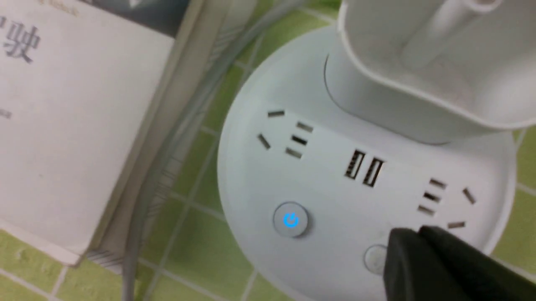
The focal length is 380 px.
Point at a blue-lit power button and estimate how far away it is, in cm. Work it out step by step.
Location: (291, 213)
Edges: (273, 219), (307, 219)
Apparent size = 307 - 273 = 34 px
True size ≈ 1.5 cm
Depth = focal length · true size / apparent size = 380 · 1.5 / 34 = 16.8 cm
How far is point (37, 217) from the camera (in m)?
0.17
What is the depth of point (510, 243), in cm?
19.3
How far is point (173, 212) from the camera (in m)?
0.20
